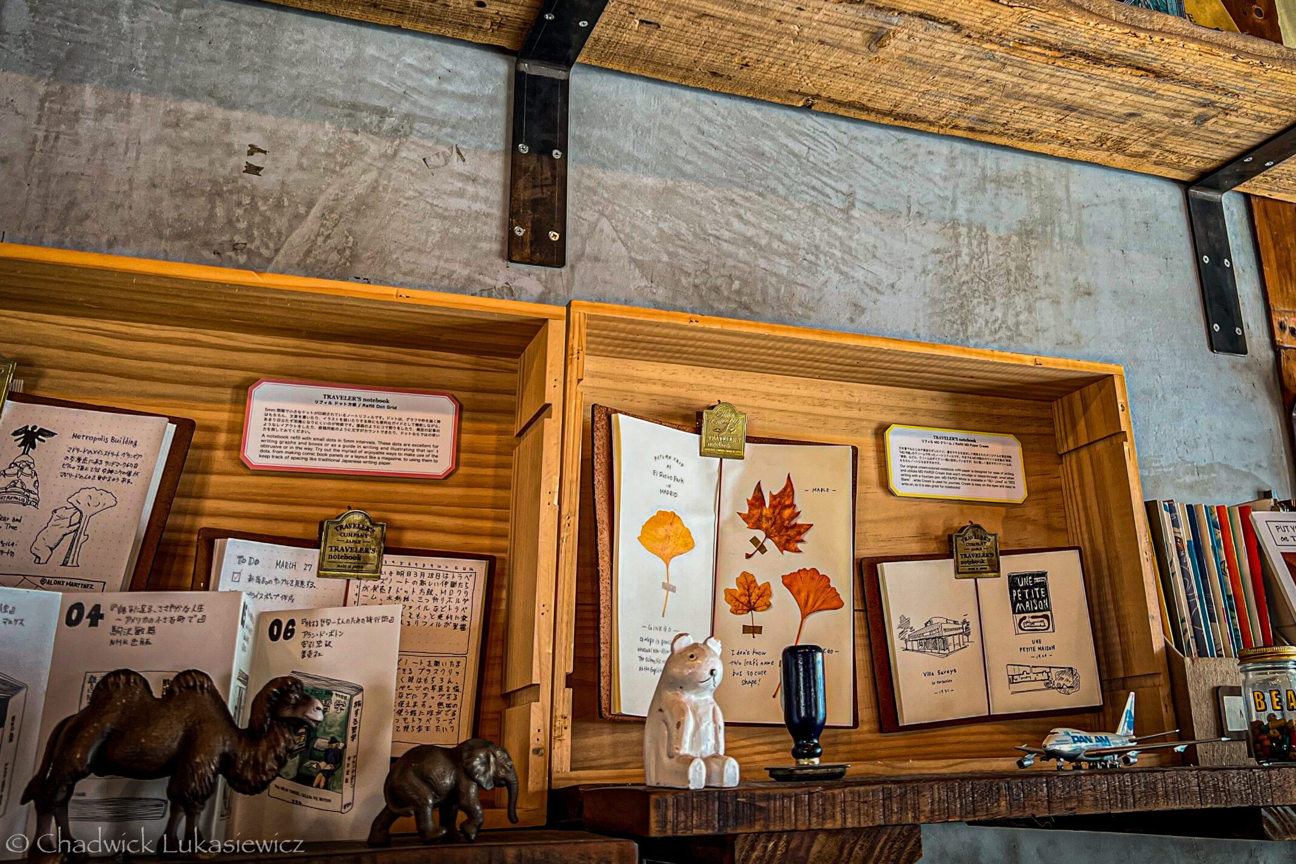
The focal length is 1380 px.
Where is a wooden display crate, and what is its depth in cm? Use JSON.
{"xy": [860, 415], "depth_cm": 107.7}
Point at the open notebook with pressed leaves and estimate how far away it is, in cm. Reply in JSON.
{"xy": [723, 561], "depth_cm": 99.7}
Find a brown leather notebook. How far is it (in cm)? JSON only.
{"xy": [162, 488], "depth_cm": 87.0}
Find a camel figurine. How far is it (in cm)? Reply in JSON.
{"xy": [165, 748], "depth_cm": 68.7}
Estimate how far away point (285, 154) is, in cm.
97.8
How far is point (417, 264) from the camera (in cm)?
99.1
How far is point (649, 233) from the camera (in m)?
1.067
